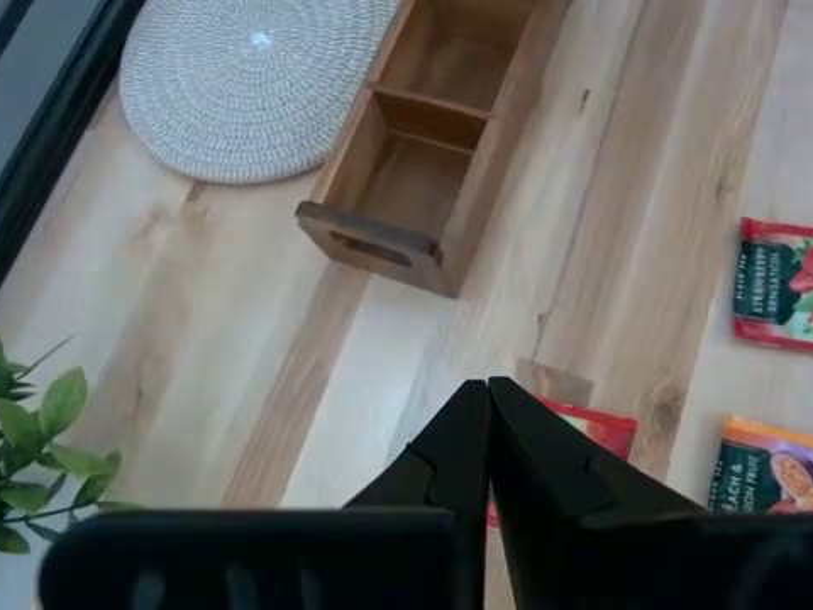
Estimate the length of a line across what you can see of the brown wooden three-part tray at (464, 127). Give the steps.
Real size ≈ 8.4 cm
Opposite edges: (360, 93), (511, 153)
Apparent size = √((511 − 360)² + (153 − 93)²) = 162 px
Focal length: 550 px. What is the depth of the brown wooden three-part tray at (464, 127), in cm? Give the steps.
Depth = focal length × real size ÷ apparent size = 550 × 8.4 ÷ 162 = 28.5 cm
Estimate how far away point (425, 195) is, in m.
0.311
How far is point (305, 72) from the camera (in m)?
0.342
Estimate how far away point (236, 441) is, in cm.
29.5
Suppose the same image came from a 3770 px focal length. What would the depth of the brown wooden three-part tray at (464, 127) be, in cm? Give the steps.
Depth = focal length × real size ÷ apparent size = 3770 × 8.4 ÷ 162 = 195.5 cm
